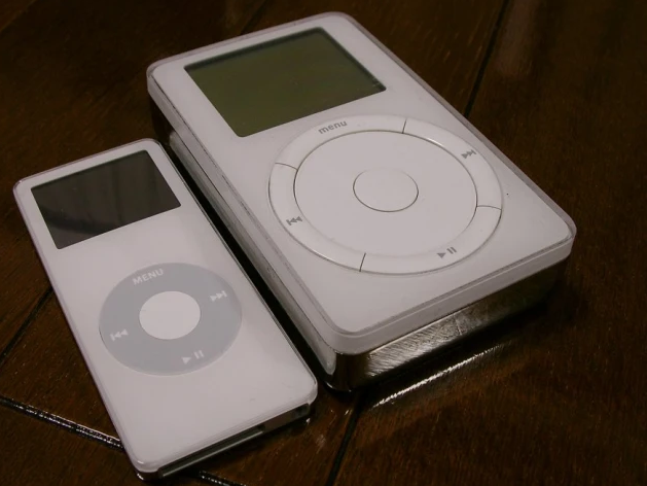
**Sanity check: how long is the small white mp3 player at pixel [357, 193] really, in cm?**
roughly 10.6 cm

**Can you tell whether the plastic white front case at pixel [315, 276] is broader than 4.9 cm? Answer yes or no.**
yes

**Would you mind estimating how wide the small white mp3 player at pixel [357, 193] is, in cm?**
roughly 6.5 cm

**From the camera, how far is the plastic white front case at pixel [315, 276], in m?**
roughly 0.283 m

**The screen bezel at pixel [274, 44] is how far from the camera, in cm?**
roughly 36.2 cm

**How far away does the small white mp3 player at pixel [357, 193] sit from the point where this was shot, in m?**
roughly 0.306 m

